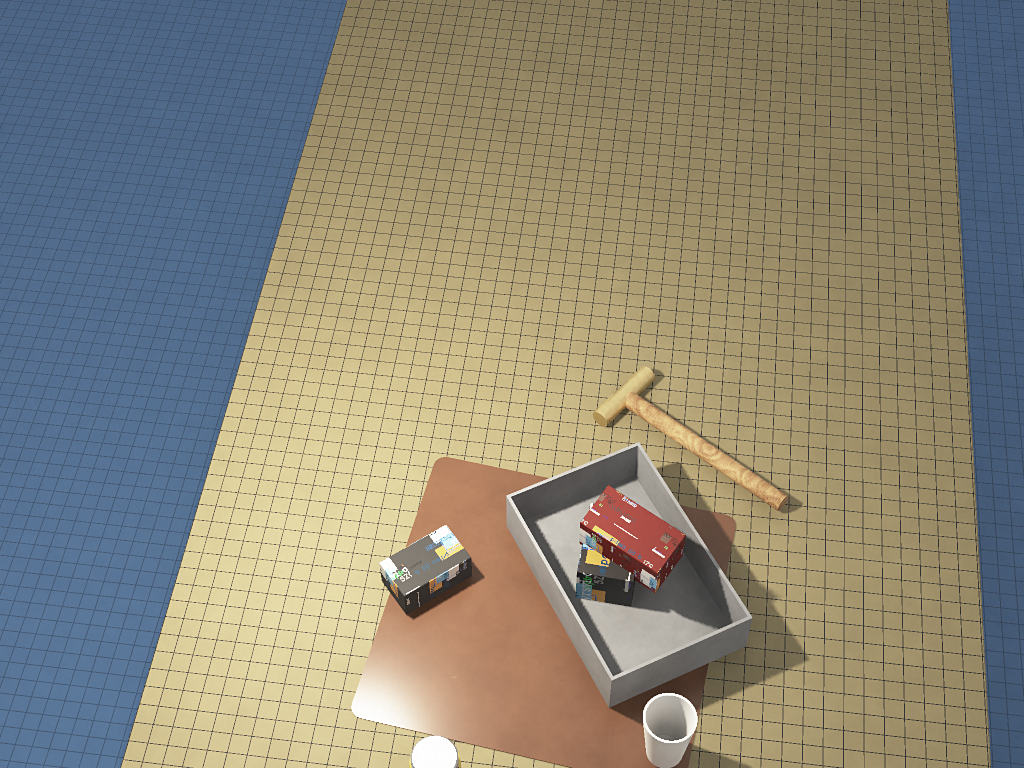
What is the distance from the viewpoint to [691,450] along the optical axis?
7.331ft

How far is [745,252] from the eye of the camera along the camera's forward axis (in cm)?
247.8

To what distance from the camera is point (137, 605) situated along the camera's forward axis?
2879 mm

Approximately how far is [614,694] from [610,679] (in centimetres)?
4.2

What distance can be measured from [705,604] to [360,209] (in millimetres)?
873

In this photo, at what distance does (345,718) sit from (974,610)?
83.1 centimetres

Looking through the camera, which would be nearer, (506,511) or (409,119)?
(506,511)

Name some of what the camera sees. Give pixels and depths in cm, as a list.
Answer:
- hammer [683,436]: 223.7 cm

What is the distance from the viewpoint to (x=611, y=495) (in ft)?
6.69

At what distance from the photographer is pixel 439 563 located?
2083 mm

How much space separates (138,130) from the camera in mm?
3623

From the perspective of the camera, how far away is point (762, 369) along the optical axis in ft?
7.67

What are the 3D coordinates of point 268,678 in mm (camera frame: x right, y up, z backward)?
(-311, -377, -2039)

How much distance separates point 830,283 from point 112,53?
6.773 feet

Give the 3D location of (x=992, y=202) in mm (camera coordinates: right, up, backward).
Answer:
(1047, 396, -3476)

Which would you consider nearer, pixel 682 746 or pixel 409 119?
pixel 682 746

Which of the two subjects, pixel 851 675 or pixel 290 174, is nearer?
pixel 851 675

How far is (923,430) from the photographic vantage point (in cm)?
227.1
